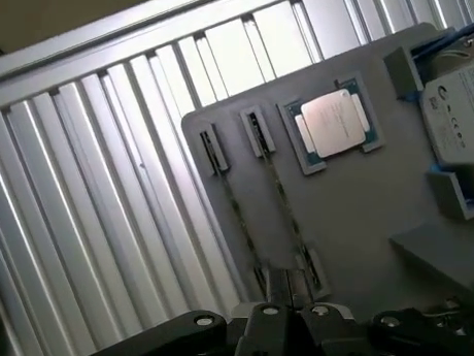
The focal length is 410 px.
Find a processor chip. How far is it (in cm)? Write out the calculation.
Location: (332, 123)
Endpoints: (301, 135), (364, 111)
Span in the image = sqrt((364 - 301)^2 + (135 - 111)^2) = 67 px
Real span: about 4.9 cm
Depth = focal length * real span / span in the image = 410 * 4.9 / 67 = 30.0 cm
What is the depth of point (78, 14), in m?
1.148
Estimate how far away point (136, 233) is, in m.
0.316
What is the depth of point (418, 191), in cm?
30.8
